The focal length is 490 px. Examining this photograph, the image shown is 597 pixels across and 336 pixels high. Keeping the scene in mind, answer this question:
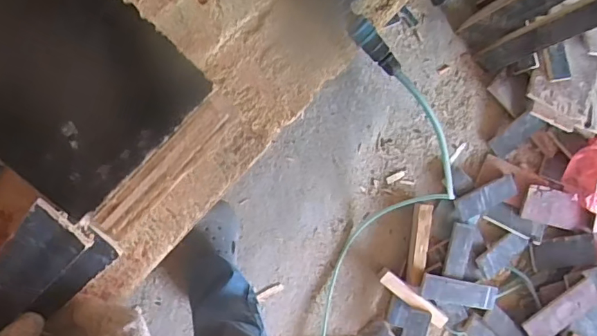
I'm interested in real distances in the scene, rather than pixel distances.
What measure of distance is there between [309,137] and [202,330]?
1.907ft

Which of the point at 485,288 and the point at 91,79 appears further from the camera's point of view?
the point at 485,288

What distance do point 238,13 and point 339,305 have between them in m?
0.921

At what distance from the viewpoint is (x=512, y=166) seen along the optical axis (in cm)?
130.1

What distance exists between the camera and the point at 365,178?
49.91 inches

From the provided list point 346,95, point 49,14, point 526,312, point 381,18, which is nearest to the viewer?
point 49,14

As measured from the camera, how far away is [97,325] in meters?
0.371

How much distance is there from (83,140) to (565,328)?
59.94 inches

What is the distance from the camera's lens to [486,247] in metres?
1.321

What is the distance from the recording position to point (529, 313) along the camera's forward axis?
1.369 m

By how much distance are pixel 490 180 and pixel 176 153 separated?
4.210 ft

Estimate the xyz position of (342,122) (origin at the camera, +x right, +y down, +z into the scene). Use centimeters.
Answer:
(11.0, -11.6, 124.0)

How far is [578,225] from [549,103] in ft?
1.194

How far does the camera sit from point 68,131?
14.9 centimetres

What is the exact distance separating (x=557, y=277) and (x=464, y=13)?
0.772m

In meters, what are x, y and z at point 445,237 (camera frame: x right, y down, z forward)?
(0.386, 0.183, 1.300)

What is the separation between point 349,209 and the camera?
1.260 m

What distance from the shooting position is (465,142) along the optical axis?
1303 mm

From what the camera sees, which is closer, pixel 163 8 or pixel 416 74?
pixel 163 8

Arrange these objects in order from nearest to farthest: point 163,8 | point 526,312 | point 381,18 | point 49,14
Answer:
point 49,14
point 163,8
point 381,18
point 526,312

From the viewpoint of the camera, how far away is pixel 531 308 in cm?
136.6

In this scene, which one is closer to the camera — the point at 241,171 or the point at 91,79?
the point at 91,79

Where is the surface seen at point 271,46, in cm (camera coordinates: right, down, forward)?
(-3.1, -13.8, 55.8)
